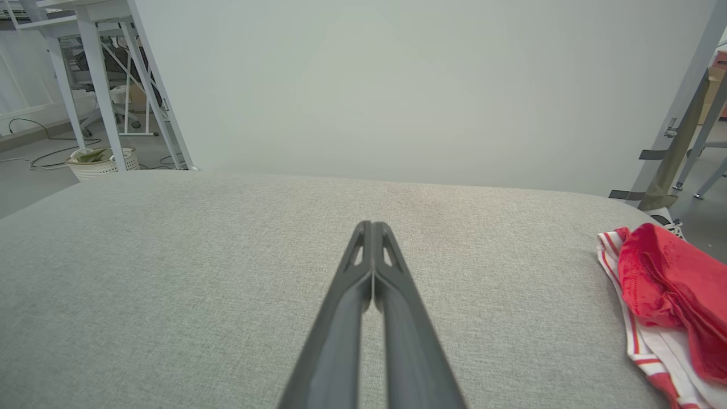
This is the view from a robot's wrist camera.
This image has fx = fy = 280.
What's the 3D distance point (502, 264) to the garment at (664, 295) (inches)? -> The vector from point (502, 264) to the garment at (664, 295) has a length of 5.1 inches.
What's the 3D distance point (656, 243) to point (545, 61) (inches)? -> The vector from point (656, 243) to point (545, 61) has a length of 16.1 inches.
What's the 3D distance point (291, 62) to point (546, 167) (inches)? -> The vector from point (291, 62) to point (546, 167) has a length of 24.4 inches.
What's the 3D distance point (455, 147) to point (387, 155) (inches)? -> The vector from point (455, 147) to point (387, 155) has a length of 6.4 inches.
